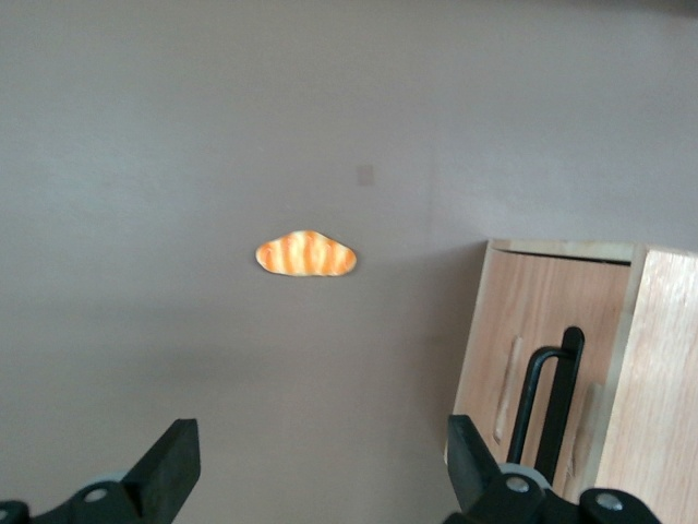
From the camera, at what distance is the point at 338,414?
629 mm

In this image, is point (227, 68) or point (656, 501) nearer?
point (656, 501)

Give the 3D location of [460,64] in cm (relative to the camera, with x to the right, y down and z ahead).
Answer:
(15.3, -28.6, 59.4)

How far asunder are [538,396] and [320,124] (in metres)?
0.439

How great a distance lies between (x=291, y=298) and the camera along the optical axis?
24.15 inches

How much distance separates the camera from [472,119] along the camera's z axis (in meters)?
0.600

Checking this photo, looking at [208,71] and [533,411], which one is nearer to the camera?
[533,411]

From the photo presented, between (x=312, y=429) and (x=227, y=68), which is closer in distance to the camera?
(x=227, y=68)

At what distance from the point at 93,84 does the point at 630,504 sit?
716 millimetres

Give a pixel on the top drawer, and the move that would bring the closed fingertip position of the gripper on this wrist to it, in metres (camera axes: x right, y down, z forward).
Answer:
[597,366], offset (0.201, 0.023, 0.161)

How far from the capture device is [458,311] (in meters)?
0.622

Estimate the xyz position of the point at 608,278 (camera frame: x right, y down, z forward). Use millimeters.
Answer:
(200, 8, 329)

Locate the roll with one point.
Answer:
(307, 252)

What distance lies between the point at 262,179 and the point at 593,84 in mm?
492

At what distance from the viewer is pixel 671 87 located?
60.3 cm

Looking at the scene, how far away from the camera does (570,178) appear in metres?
0.610

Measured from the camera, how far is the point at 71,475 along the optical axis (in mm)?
627

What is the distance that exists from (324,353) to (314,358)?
0.65 inches

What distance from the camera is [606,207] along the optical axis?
24.20 inches
